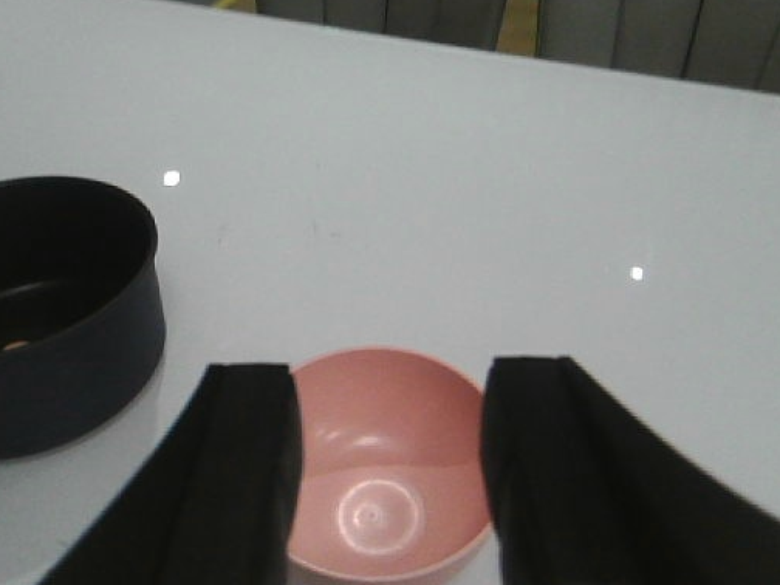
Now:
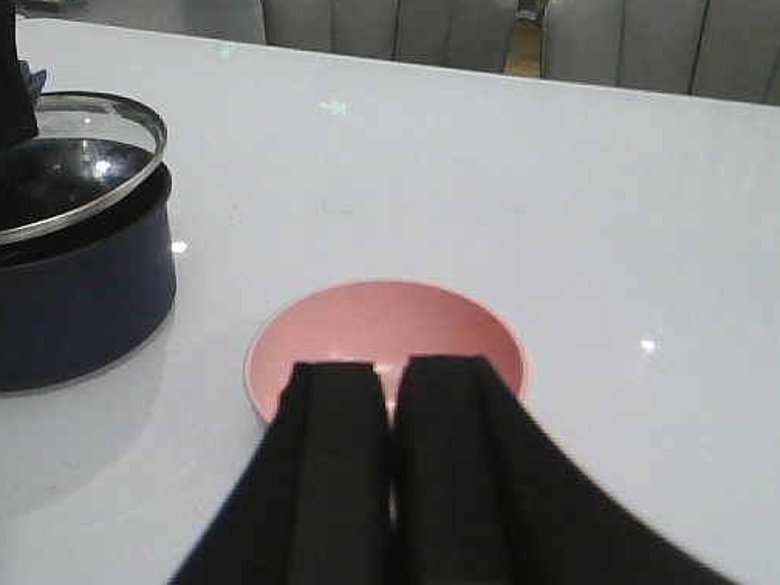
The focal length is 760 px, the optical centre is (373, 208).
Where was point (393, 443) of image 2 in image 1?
on the gripper
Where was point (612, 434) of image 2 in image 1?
hidden
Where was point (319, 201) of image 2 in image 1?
[308, 219]
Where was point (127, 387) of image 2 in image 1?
[119, 453]
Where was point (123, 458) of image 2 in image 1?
hidden
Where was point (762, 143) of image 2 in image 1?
[759, 141]
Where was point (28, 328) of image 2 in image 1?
[17, 407]
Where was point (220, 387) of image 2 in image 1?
hidden
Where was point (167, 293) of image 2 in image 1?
[156, 345]
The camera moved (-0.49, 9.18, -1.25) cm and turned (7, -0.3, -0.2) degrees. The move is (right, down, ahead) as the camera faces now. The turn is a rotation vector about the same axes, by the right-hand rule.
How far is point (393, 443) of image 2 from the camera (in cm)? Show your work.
Match in image 1: it moves with the camera, so can't triangulate
Estimated depth ~ 10.6 cm
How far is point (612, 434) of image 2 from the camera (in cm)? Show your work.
Match in image 1: hidden, so can't triangulate
Estimated depth ~ 40.5 cm
